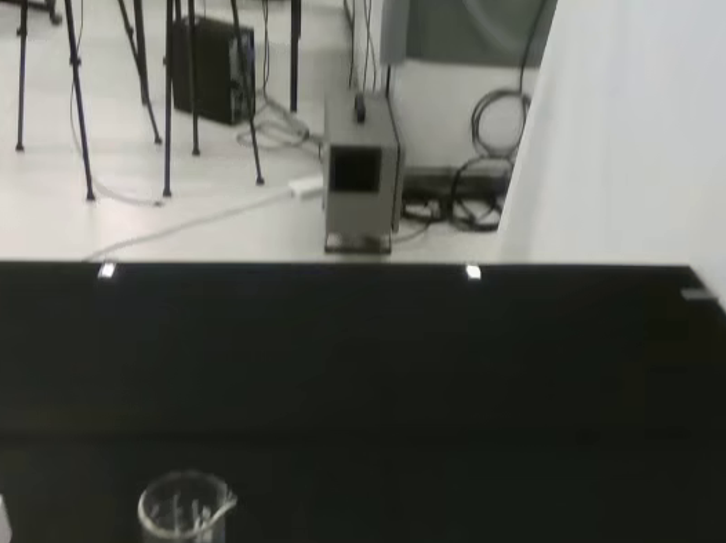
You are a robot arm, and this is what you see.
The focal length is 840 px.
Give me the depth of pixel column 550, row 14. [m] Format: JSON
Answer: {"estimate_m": 2.603}
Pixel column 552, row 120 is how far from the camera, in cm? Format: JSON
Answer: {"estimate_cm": 179.8}
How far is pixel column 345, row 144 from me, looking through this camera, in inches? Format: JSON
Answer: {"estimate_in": 92.3}
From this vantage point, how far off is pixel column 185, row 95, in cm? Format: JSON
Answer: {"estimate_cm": 334.3}
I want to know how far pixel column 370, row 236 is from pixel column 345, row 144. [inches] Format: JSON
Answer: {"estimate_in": 12.3}
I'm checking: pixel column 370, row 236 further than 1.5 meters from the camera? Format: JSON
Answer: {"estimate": true}
